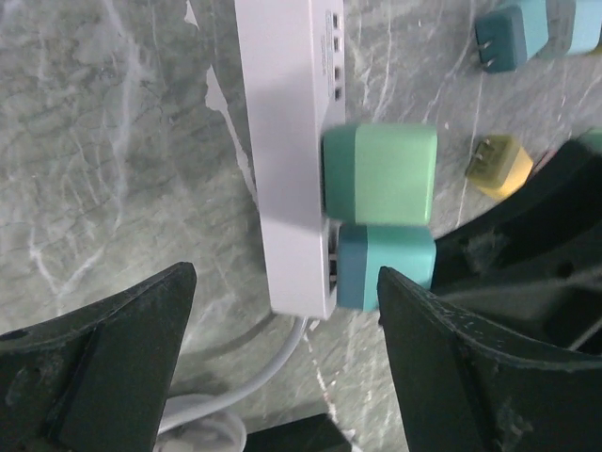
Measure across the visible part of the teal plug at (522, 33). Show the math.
Physical size ≈ 5.2 cm
Opposite edges: (477, 39), (548, 31)
Size in pixels = √((548 − 477)² + (39 − 31)²) = 71 px
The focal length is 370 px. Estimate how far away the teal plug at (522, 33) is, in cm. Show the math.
Distance = focal length × physical size / size in pixels = 370 × 5.2 / 71 = 27.1 cm
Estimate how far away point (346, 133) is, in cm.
14.8
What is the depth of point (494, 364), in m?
0.067
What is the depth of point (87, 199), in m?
0.170
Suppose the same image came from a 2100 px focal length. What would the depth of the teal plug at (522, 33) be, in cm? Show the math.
Distance = focal length × physical size / size in pixels = 2100 × 5.2 / 71 = 153.8 cm
